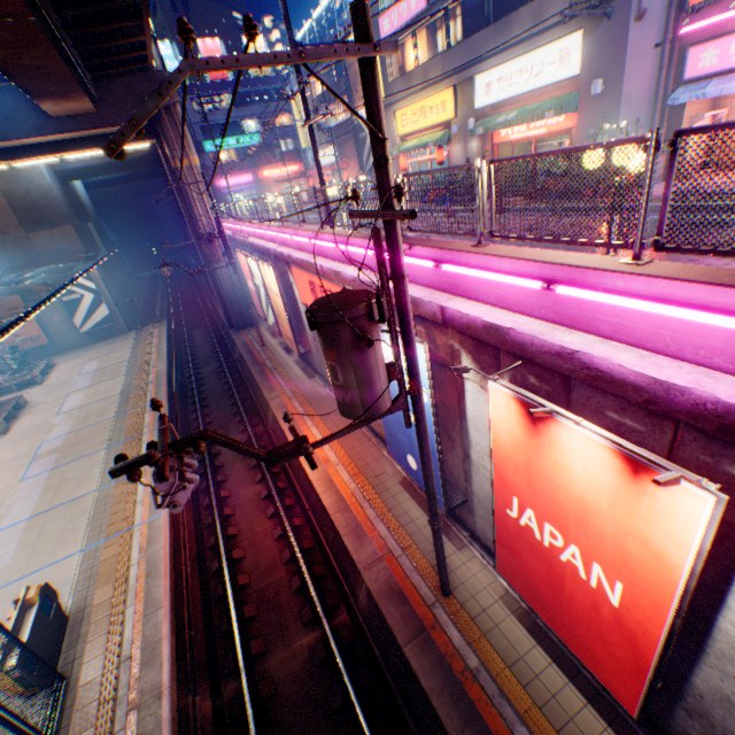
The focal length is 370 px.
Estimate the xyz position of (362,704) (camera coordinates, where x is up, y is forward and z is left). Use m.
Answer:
(-7.03, 7.66, 0.11)

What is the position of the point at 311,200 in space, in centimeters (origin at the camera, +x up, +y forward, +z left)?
(2113, 4647, 704)

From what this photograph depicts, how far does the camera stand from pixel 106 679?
799 cm

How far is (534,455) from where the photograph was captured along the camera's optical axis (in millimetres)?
4883

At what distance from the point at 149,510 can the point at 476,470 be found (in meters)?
11.0

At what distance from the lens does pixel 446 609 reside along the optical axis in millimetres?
7957

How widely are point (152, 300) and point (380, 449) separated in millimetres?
41089

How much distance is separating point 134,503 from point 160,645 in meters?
5.71

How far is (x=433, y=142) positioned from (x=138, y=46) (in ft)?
49.0

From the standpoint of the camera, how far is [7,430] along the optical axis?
19.5 metres

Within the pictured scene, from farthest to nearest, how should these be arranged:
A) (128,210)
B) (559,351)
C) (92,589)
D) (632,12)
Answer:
1. (128,210)
2. (632,12)
3. (92,589)
4. (559,351)

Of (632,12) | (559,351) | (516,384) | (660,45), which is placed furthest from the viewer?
(660,45)

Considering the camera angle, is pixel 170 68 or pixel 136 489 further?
pixel 170 68

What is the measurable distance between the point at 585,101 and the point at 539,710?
58.0 ft

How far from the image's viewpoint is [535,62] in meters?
14.4

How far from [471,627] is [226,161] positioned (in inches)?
2324

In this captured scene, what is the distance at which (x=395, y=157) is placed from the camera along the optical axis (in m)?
24.5

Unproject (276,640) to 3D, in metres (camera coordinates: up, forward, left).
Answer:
(-6.84, 9.22, 2.29)

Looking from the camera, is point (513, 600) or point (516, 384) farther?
point (513, 600)

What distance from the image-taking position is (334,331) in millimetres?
4453

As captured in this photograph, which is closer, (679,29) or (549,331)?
(549,331)

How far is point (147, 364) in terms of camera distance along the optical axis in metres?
24.5

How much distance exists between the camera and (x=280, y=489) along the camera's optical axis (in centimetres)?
1374
